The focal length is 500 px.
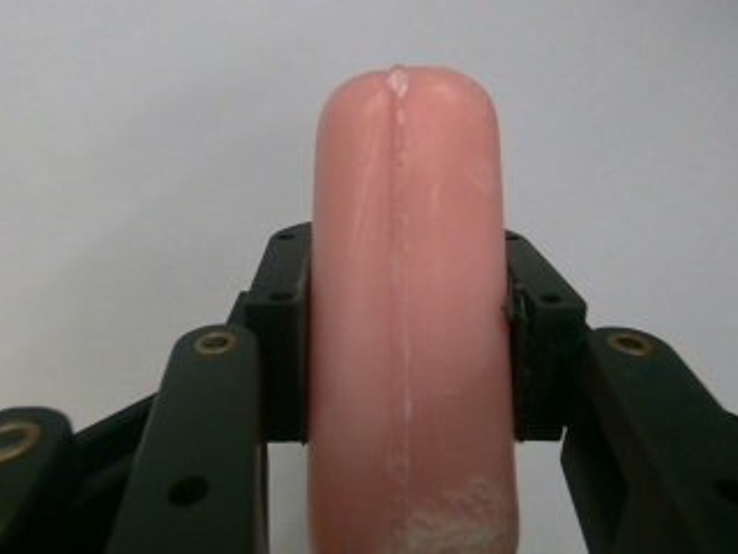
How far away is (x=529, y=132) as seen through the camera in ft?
0.718

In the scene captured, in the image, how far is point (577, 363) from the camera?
80 mm

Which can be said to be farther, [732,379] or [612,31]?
[612,31]

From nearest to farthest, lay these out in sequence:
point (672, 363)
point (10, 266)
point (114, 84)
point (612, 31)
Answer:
1. point (672, 363)
2. point (10, 266)
3. point (114, 84)
4. point (612, 31)

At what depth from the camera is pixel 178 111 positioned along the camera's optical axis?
207 millimetres

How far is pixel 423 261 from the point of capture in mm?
80

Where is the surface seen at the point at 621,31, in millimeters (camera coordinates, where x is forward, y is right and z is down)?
(243, 123, -120)

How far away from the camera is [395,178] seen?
0.272ft

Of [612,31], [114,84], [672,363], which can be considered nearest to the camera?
[672,363]

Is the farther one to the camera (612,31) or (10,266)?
(612,31)

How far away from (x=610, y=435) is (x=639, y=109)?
0.691 ft

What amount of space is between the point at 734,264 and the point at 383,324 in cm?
19.9

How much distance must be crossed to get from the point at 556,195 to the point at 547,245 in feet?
0.079

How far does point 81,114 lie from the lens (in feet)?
0.662

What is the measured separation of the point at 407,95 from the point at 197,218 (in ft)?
0.427

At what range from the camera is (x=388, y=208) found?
0.082 metres

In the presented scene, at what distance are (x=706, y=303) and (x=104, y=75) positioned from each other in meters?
0.267

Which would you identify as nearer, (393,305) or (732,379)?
(393,305)

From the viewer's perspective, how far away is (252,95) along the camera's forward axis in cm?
21.3

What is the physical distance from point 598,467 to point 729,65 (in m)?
0.258

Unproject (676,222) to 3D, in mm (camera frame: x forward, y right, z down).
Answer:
(213, 130, -23)

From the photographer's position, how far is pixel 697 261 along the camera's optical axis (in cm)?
20.8

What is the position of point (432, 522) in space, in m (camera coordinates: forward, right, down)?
(0.071, 0.009, 0.035)
